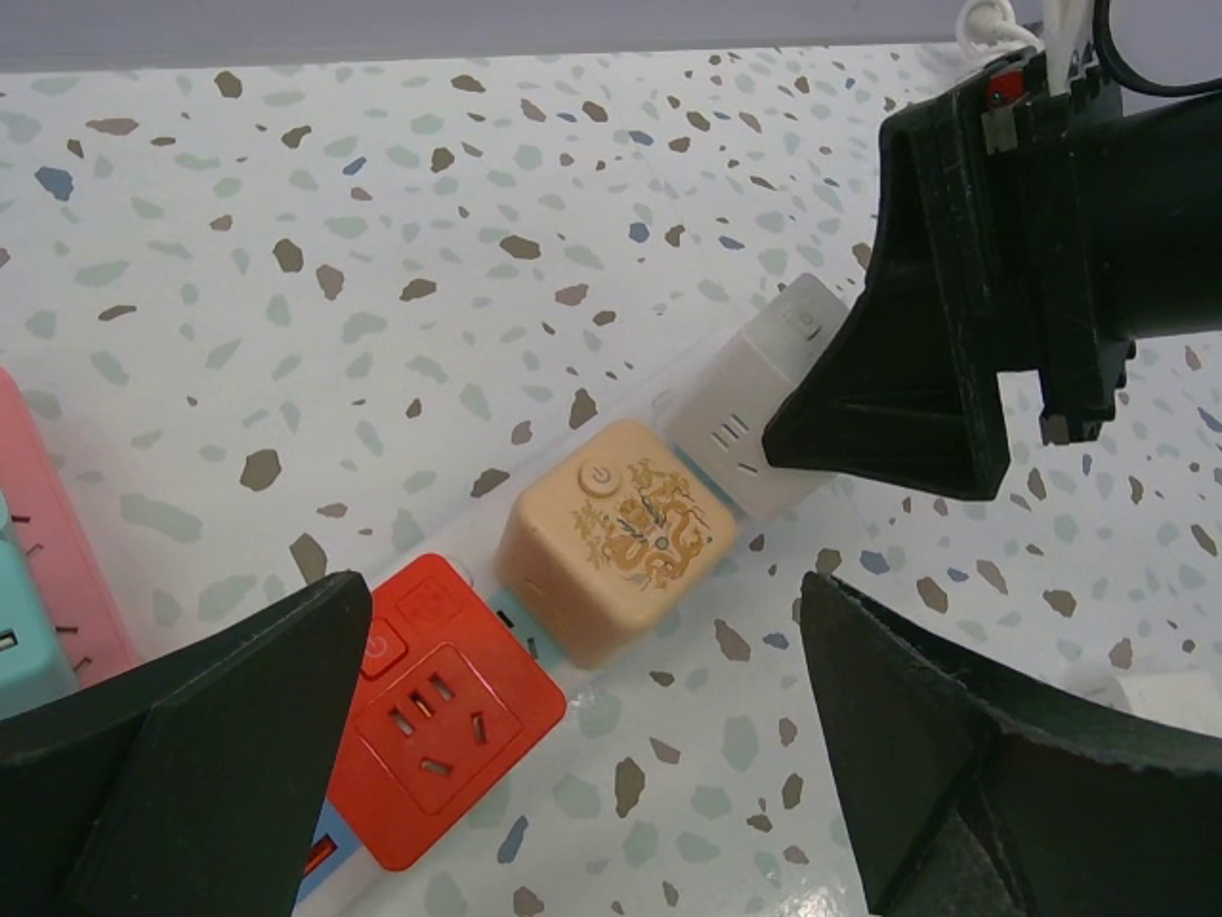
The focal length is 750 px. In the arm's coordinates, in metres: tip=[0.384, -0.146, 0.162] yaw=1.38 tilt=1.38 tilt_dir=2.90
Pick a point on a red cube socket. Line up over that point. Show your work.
Red cube socket: pixel (430, 698)
Going straight down, the gripper lands at: (534, 668)
Error right in the picture: about -0.027 m
Error up in the picture: about -0.009 m
Picture right, in the arm's axes = (cos(yaw), sin(yaw)) = (cos(1.38), sin(1.38)) = (0.190, 0.982)
Picture up, in the arm's axes = (-sin(yaw), cos(yaw)) = (-0.982, 0.190)
Move = error right * picture right + error up * picture up = -0.027 * (0.190, 0.982) + (-0.009) * (-0.982, 0.190) = (0.004, -0.028) m
Target = tip + move = (0.384, -0.146) + (0.004, -0.028) = (0.388, -0.174) m
Distance to move = sqrt(0.004^2 + (-0.028)^2) = 0.028 m
Lined up before the move (within 0.02 m)? 0.028 >= 0.02, so no
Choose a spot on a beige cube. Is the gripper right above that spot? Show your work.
Beige cube: pixel (617, 539)
Going straight down, the gripper lands at: (534, 668)
Error right in the picture: about 0.023 m
Error up in the picture: about 0.041 m
Picture right, in the arm's axes = (cos(yaw), sin(yaw)) = (cos(1.38), sin(1.38)) = (0.190, 0.982)
Picture up, in the arm's axes = (-sin(yaw), cos(yaw)) = (-0.982, 0.190)
Move = error right * picture right + error up * picture up = 0.023 * (0.190, 0.982) + 0.041 * (-0.982, 0.190) = (-0.036, 0.030) m
Target = tip + move = (0.384, -0.146) + (-0.036, 0.030) = (0.348, -0.116) m
Distance to move = sqrt((-0.036)^2 + 0.030^2) = 0.047 m
Lined up (within 0.02 m)? 0.047 >= 0.02, so no
